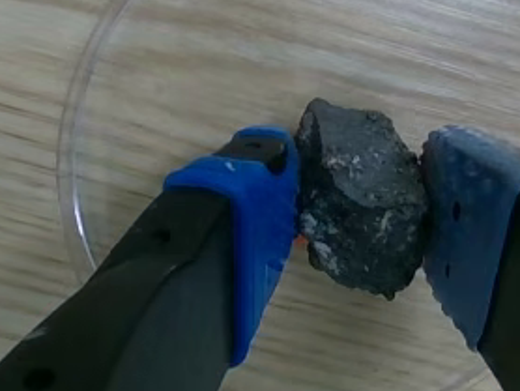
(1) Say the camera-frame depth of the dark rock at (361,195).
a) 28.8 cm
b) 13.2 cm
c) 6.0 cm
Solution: b)
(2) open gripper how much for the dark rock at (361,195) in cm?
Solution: 2.3 cm
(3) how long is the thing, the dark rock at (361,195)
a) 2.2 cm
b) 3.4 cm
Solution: b)
